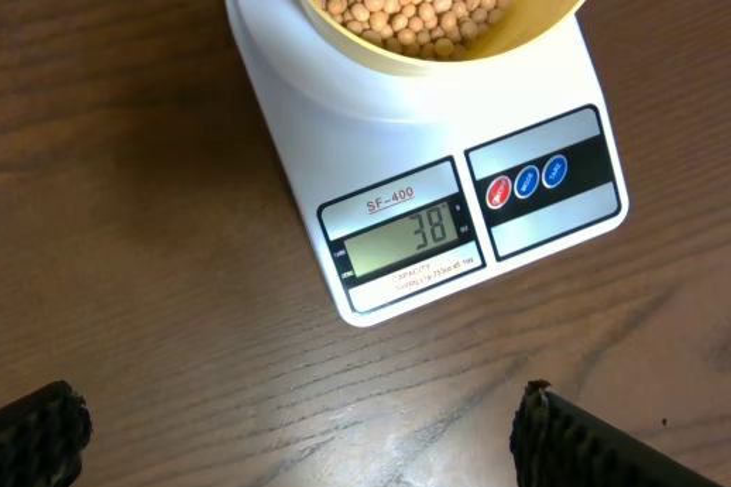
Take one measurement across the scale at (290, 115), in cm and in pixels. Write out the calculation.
Real size ≈ 15.1 cm
Edge pixels: (284, 168), (588, 54)
Size in pixels = √((588 − 284)² + (168 − 54)²) = 325 px
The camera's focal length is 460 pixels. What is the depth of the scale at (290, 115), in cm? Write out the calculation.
Distance = focal length × real size / size in pixels = 460 × 15.1 / 325 = 21.4 cm
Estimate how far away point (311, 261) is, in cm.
23.0
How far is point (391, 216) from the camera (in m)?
0.210
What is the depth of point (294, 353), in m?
0.230
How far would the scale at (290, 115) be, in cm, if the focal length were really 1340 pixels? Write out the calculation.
Distance = focal length × real size / size in pixels = 1340 × 15.1 / 325 = 62.3 cm
